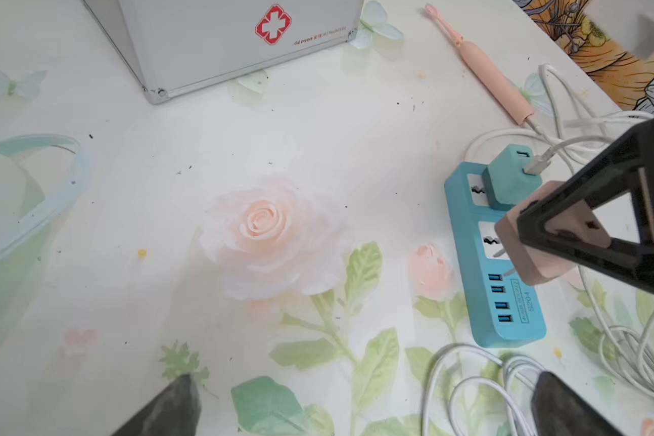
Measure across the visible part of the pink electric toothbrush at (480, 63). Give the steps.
Physical size ≈ 21.8 cm
Edge pixels: (432, 5), (527, 118)
Apparent size = √((527 − 432)² + (118 − 5)²) = 148 px
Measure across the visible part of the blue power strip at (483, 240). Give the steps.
Physical size ≈ 16.2 cm
Edge pixels: (461, 163), (513, 346)
Apparent size = √((513 − 461)² + (346 − 163)²) = 190 px
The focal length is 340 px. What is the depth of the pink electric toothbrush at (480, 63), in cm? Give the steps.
Depth = focal length × physical size ÷ apparent size = 340 × 21.8 ÷ 148 = 50.1 cm
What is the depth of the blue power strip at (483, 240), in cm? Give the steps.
Depth = focal length × physical size ÷ apparent size = 340 × 16.2 ÷ 190 = 29.0 cm
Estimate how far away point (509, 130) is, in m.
0.44
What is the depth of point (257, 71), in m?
0.37
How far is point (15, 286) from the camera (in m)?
0.22
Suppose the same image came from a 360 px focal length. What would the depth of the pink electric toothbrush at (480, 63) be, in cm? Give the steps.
Depth = focal length × physical size ÷ apparent size = 360 × 21.8 ÷ 148 = 53.0 cm
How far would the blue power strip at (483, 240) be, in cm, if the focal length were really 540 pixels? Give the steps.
Depth = focal length × physical size ÷ apparent size = 540 × 16.2 ÷ 190 = 46.0 cm
